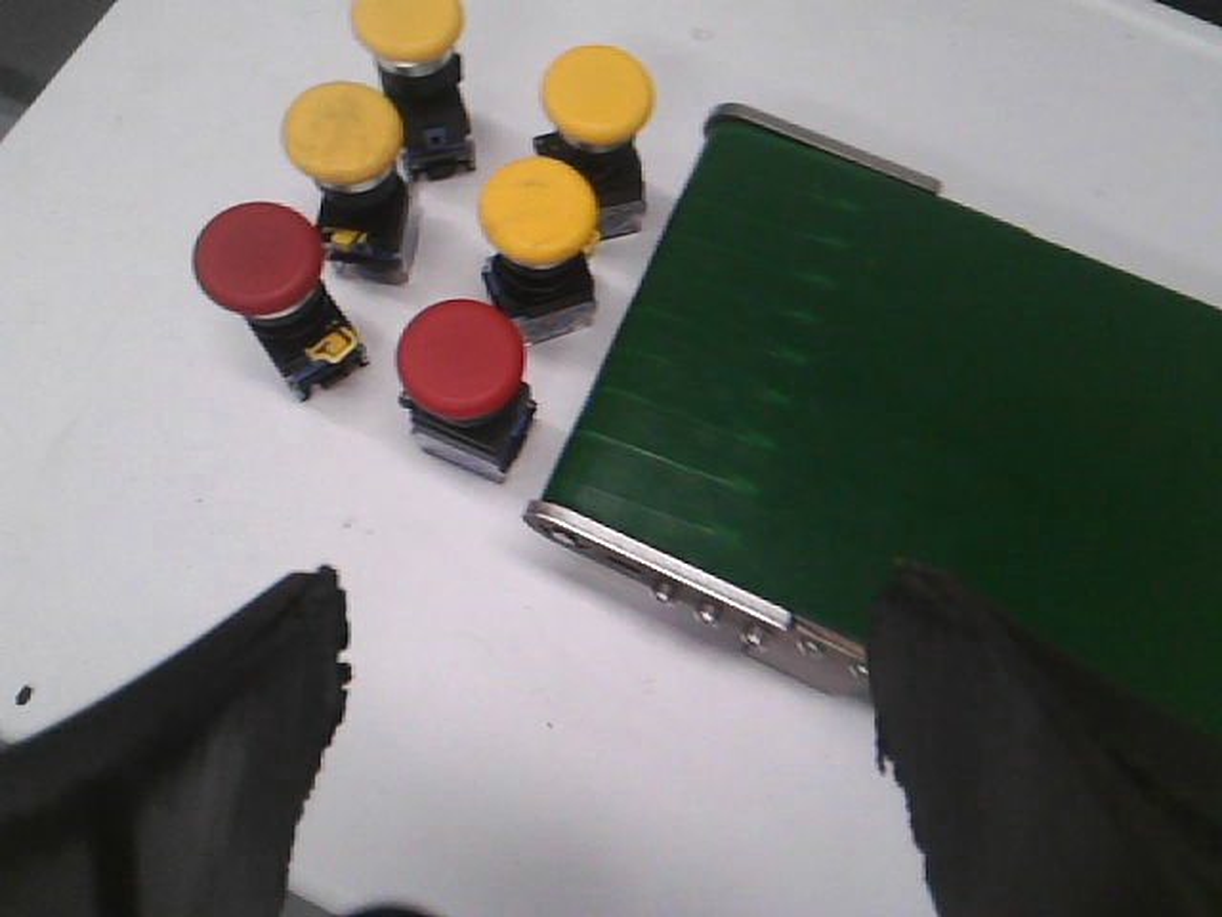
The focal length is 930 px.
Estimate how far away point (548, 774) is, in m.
0.313
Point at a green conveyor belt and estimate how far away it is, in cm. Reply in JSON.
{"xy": [860, 373], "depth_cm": 29.3}
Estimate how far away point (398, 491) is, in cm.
34.1
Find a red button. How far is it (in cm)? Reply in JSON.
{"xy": [260, 249], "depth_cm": 28.7}
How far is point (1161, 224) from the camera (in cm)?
40.4
